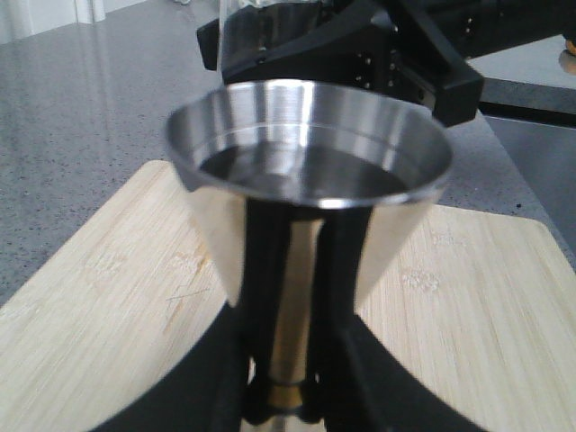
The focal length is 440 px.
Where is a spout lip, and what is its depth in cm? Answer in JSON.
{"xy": [240, 112], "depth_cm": 9.0}
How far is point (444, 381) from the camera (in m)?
0.184
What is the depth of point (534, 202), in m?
0.365
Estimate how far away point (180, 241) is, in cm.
24.5
